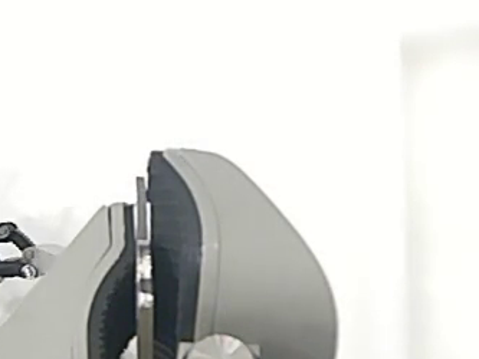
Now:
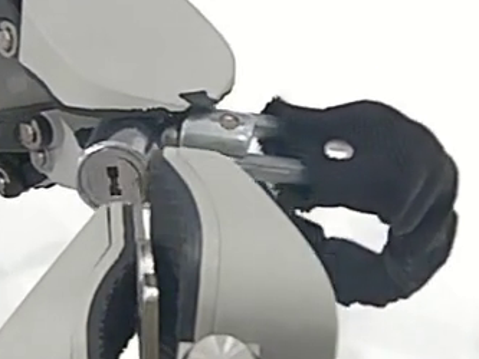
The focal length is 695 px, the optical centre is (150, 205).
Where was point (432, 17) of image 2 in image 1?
[251, 42]
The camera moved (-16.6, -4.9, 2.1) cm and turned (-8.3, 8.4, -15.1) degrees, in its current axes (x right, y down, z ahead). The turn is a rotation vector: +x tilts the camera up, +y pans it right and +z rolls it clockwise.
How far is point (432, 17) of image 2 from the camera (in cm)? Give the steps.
Match in image 1: (251, 42)
Lens distortion: too large to triangulate
Depth ≈ 50.0 cm
